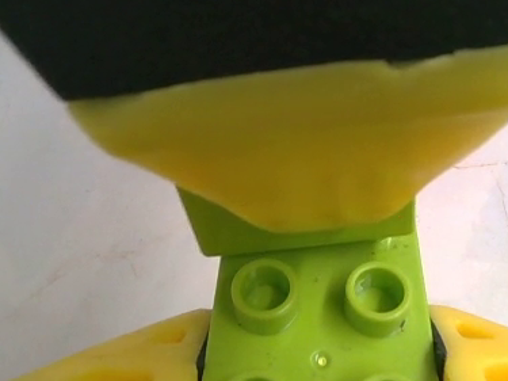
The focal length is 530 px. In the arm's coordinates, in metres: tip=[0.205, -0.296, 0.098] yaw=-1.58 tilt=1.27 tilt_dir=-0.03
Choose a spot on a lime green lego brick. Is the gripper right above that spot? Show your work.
Lime green lego brick: at (319, 373)
Spot straight below the gripper: (321, 337)
Gap right in the picture ≈ -0.002 m
Gap up in the picture ≈ -0.016 m
Picture right, in the arm's axes = (cos(yaw), sin(yaw)) = (cos(-1.58), sin(-1.58)) = (-0.009, -1.000)
Picture up, in the arm's axes = (-sin(yaw), cos(yaw)) = (1.000, -0.009)
Move = gap right × picture right + gap up × picture up = -0.002 × (-0.009, -1.000) + (-0.016) × (1.000, -0.009) = (-0.016, 0.002) m
Target = tip + move = (0.205, -0.296) + (-0.016, 0.002) = (0.189, -0.294) m
Length of the move = √((-0.016)² + 0.002²) = 0.016 m
Lined up (within 0.02 m)? 0.016 < 0.02, so yes
